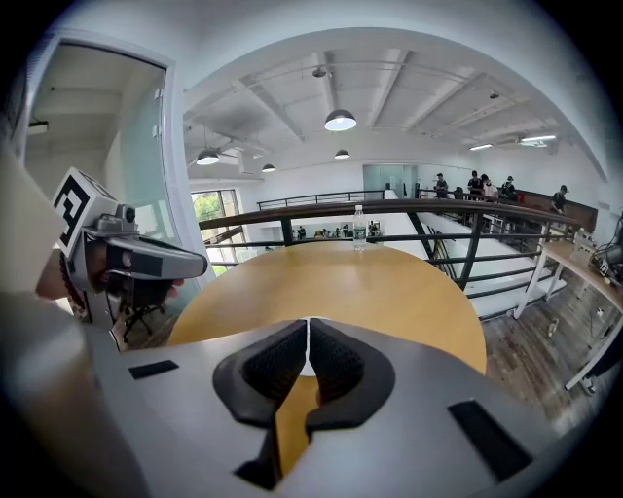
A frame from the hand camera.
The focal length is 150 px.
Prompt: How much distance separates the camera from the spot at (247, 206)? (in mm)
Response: 6476 millimetres.

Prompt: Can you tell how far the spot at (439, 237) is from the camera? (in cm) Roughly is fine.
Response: 83 centimetres.

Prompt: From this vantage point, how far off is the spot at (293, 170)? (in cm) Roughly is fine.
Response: 615 centimetres.

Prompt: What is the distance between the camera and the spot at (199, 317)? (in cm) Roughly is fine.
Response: 39 centimetres.

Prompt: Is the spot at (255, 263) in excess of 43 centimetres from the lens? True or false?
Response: True.

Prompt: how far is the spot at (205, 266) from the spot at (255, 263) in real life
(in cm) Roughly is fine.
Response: 66 centimetres.

